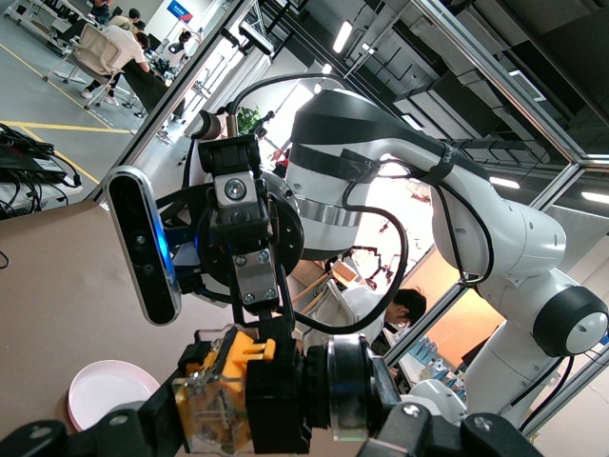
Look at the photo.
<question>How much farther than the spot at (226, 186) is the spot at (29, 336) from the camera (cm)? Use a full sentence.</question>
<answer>Seen from the camera, the spot at (29, 336) lies further off than the spot at (226, 186) by about 48 centimetres.</answer>
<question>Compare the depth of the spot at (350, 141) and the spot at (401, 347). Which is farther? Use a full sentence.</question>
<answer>Of the spot at (350, 141) and the spot at (401, 347), the one with the larger depth is the spot at (401, 347).</answer>
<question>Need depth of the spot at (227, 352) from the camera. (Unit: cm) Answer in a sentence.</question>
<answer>The distance between the camera and the spot at (227, 352) comes out to 13 centimetres.</answer>
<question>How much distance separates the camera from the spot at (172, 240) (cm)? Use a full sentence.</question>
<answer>The spot at (172, 240) appears at a camera distance of 25 centimetres.</answer>
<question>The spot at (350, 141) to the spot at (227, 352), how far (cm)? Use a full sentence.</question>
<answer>The vector from the spot at (350, 141) to the spot at (227, 352) has a length of 26 centimetres.</answer>
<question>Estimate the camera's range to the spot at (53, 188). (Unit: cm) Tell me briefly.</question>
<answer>The scene depth at the spot at (53, 188) is 109 centimetres.</answer>
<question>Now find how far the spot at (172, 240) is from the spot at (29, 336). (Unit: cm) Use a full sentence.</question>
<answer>The spot at (172, 240) lies at a distance from the spot at (29, 336) of about 62 centimetres.</answer>
